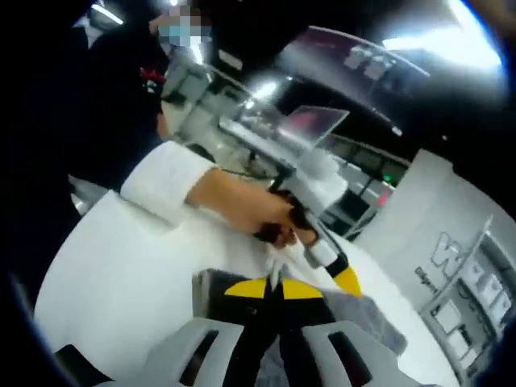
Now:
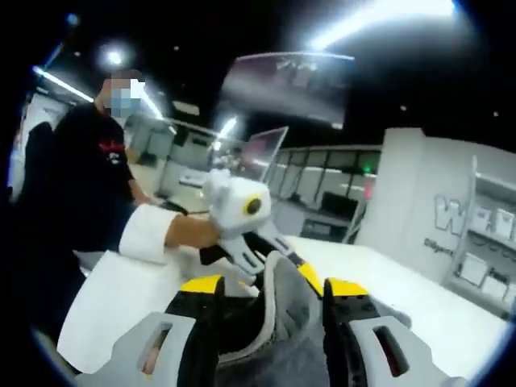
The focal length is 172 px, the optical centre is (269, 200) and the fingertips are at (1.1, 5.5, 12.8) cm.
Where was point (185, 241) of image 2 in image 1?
[212, 204]
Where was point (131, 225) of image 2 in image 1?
[146, 164]
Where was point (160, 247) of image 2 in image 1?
[178, 202]
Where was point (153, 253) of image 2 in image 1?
[166, 207]
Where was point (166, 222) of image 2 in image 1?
[196, 173]
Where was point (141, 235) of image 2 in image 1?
[156, 179]
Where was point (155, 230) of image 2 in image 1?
[178, 178]
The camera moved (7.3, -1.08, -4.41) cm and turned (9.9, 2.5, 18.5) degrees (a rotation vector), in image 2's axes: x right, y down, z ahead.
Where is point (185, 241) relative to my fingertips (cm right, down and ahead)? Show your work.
In image 1: (212, 204)
Lens distortion: too large to triangulate
Estimated depth ~ 26.0 cm
Right of the camera ~ -14.3 cm
Down from the camera ~ 6.9 cm
From the fingertips = (right, down, depth) - fingertips = (-14.3, 6.9, 26.0) - (1.1, 5.5, 12.8) = (-15.4, 1.4, 13.2) cm
Between the fingers? no
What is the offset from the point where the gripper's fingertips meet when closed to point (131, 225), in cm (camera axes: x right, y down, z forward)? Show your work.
In image 1: (146, 164)
Lens distortion: too large to triangulate
Estimated depth ~ 20.7 cm
Right of the camera ~ -22.3 cm
Down from the camera ~ 4.0 cm
From the fingertips = (right, down, depth) - fingertips = (-22.3, 4.0, 20.7) - (1.1, 5.5, 12.8) = (-23.4, -1.5, 7.9) cm
Between the fingers? no
